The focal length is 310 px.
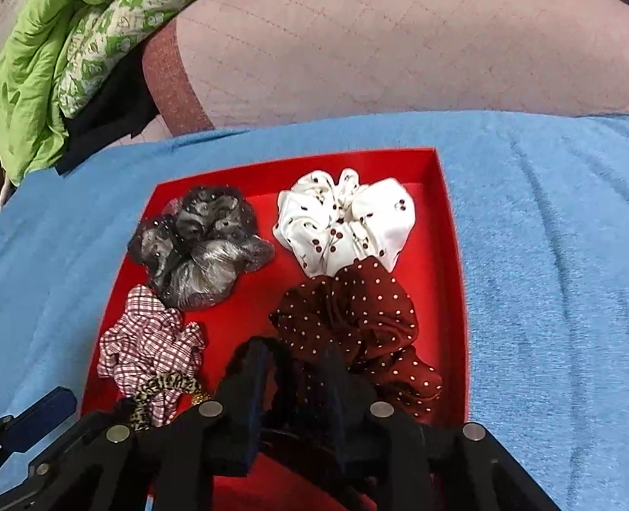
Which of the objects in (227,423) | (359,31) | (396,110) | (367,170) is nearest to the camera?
(227,423)

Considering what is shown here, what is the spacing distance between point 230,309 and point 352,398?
0.136 m

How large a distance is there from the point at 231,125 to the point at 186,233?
0.214 m

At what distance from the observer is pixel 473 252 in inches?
7.23

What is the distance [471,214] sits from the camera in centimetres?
19.9

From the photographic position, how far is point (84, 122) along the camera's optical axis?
1.240 ft

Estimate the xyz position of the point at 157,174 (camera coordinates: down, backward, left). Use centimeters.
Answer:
(-10.0, -32.5, 18.6)

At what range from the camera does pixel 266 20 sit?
0.816ft

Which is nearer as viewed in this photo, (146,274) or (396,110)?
(146,274)

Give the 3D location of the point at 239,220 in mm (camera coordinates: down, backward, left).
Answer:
(-24, -202, 50)

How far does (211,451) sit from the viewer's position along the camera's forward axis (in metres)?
0.062

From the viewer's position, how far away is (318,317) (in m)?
0.154

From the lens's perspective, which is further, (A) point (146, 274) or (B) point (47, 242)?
(B) point (47, 242)

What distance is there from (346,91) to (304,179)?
6.46 inches

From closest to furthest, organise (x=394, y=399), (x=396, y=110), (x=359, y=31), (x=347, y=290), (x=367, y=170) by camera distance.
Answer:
(x=394, y=399) → (x=347, y=290) → (x=367, y=170) → (x=359, y=31) → (x=396, y=110)

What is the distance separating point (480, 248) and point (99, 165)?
48.8cm

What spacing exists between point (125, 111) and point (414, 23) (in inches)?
17.18

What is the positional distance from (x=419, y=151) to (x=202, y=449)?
202mm

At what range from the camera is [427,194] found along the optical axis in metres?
0.208

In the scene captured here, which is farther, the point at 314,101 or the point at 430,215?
the point at 314,101

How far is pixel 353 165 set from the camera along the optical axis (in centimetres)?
21.0

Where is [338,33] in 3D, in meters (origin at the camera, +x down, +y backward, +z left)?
(-0.224, -0.250, -0.028)

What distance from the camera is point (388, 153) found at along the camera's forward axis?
19.9 cm
